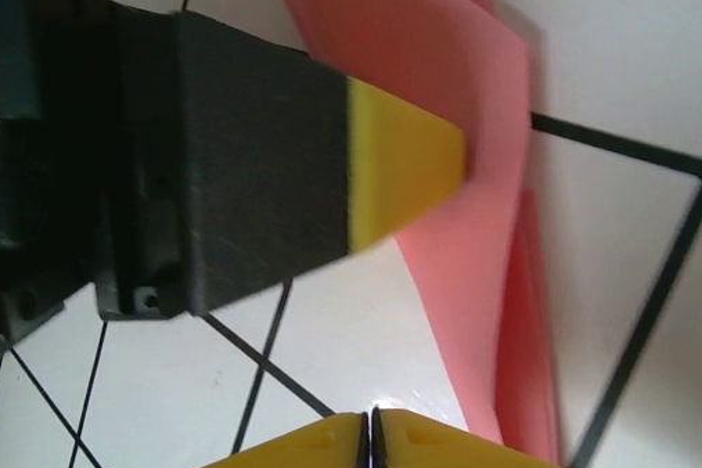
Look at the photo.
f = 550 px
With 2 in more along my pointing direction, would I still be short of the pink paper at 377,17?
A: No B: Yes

B

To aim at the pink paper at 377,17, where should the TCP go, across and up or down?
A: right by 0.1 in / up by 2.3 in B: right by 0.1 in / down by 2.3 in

A

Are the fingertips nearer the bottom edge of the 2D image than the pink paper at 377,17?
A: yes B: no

A

